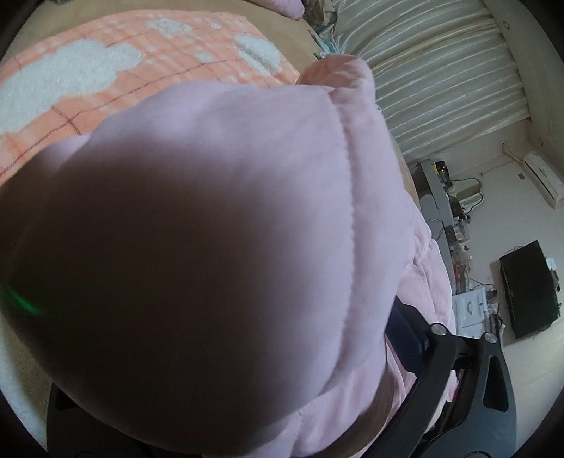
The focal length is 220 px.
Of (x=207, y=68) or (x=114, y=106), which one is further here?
(x=207, y=68)

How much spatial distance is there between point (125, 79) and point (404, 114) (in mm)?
2675

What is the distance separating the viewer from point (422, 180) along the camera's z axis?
7.406 feet

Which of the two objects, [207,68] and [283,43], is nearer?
[207,68]

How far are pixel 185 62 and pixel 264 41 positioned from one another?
0.265m

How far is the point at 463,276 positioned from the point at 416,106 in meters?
1.857

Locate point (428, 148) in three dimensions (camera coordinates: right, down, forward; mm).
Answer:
(1817, -935, 2132)

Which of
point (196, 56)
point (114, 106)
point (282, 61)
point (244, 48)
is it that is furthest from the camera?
point (282, 61)

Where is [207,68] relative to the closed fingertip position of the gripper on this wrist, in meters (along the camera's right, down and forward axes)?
(-0.088, -0.219, 0.067)

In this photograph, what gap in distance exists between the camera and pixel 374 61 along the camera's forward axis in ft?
5.494

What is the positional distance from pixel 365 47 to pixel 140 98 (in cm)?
248.8

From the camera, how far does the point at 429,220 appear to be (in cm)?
172.2

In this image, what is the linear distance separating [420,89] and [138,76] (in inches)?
104.63

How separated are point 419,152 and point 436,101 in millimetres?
717

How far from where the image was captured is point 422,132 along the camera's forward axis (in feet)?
6.659

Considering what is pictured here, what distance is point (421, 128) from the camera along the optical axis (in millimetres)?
2000

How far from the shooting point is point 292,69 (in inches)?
15.12

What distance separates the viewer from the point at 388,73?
5.647ft

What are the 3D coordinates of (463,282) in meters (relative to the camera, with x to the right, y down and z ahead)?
(1.431, 0.457, 1.217)

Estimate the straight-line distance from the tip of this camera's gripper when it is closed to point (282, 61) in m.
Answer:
0.447

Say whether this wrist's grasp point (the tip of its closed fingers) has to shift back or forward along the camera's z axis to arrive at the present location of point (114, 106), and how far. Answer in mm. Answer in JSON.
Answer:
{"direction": "back", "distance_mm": 19}

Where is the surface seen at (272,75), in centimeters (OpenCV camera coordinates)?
(-1.6, -24.3, 29.6)

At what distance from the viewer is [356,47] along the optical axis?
1621mm

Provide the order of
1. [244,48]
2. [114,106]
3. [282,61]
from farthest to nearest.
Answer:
[282,61], [244,48], [114,106]

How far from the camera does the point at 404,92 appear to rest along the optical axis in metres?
1.797

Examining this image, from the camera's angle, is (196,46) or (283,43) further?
(283,43)
